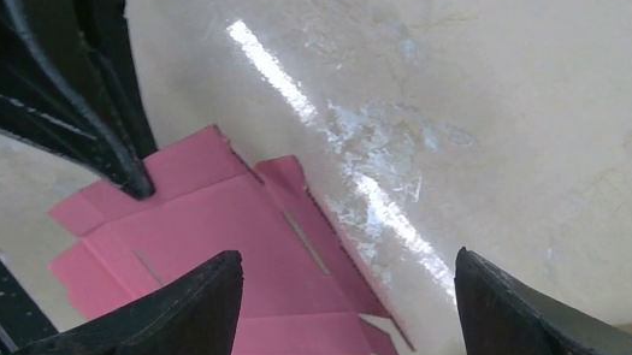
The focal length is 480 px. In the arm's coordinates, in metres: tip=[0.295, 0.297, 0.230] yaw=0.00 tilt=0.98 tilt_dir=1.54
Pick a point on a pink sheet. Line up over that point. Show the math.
Pink sheet: at (306, 349)
Spot straight below the gripper: (343, 255)
Gap right in the picture ≈ -0.016 m
Gap up in the picture ≈ -0.045 m
Picture right, in the arm's axes = (cos(yaw), sin(yaw)) = (cos(0.00), sin(0.00)) = (1.000, 0.000)
Picture up, in the arm's axes = (-sin(yaw), cos(yaw)) = (0.000, 1.000)
Move = gap right × picture right + gap up × picture up = -0.016 × (1.000, 0.000) + (-0.045) × (0.000, 1.000) = (-0.016, -0.045) m
Target = tip + move = (0.295, 0.297) + (-0.016, -0.045) = (0.279, 0.252) m
Distance to move = √((-0.016)² + (-0.045)²) = 0.048 m
Lined up before the move (within 0.02 m)? 0.048 ≥ 0.02, so no
